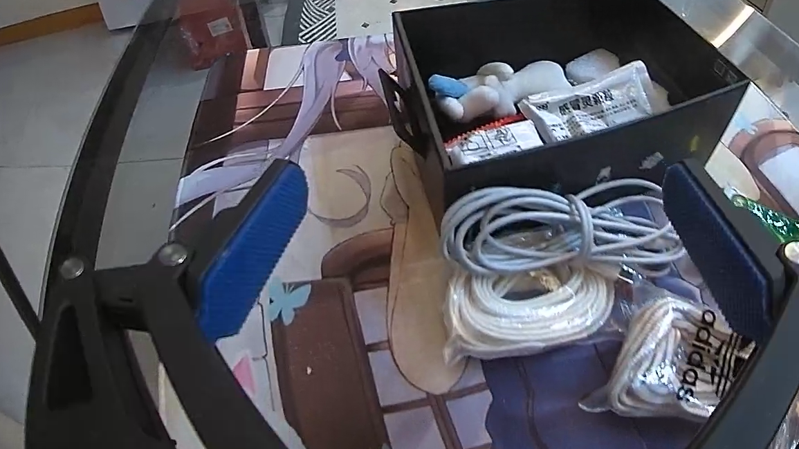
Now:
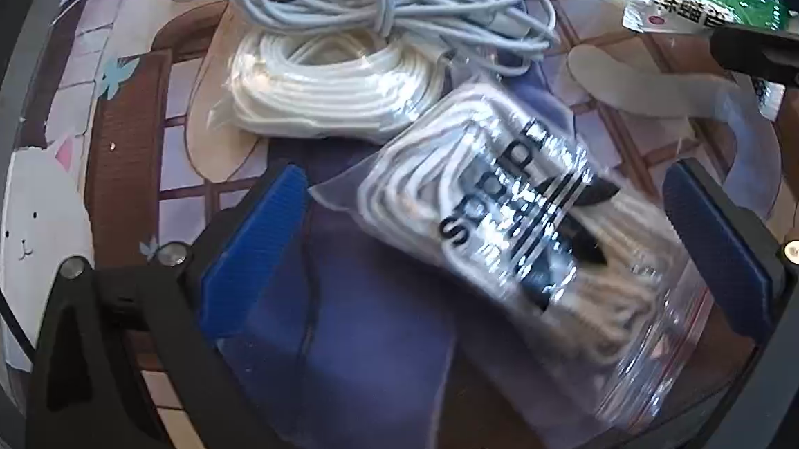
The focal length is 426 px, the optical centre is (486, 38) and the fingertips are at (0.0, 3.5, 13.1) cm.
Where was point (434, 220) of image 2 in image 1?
[671, 393]
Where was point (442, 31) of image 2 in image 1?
[624, 260]
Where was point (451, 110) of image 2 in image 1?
[659, 324]
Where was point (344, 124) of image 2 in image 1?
[561, 340]
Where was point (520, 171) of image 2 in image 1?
[706, 344]
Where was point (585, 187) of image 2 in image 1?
[741, 341]
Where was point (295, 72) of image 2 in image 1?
[515, 308]
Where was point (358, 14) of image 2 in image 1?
[560, 257]
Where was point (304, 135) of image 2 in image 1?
[530, 353]
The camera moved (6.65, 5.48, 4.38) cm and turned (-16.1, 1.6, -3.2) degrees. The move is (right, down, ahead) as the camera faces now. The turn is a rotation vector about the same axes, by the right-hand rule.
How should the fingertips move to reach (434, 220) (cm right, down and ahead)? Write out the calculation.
In image 1: (671, 393)
Lens distortion: too large to triangulate
Estimated depth ≈ 10.0 cm
Right of the camera ≈ -1.3 cm
Down from the camera ≈ 4.6 cm
From the fingertips = (right, down, depth) − fingertips = (-1.3, 4.6, 10.0) − (0.0, 3.5, 13.1) = (-1.3, 1.1, -3.1) cm
Is that point where the fingertips would close? maybe
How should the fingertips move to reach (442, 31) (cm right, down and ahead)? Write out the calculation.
In image 1: (624, 260)
Lens distortion: too large to triangulate
Estimated depth ≈ 14.3 cm
Right of the camera = (x − centre x) × depth ÷ focal length = (442 − 486) × 14.3 ÷ 426 = -1.5 cm
Down from the camera = (y − centre y) × depth ÷ focal length = (31 − 38) × 14.3 ÷ 426 = -0.2 cm
From the fingertips = (right, down, depth) − fingertips = (-1.5, -0.2, 14.3) − (0.0, 3.5, 13.1) = (-1.5, -3.7, 1.2) cm
Is that point where the fingertips would close? no
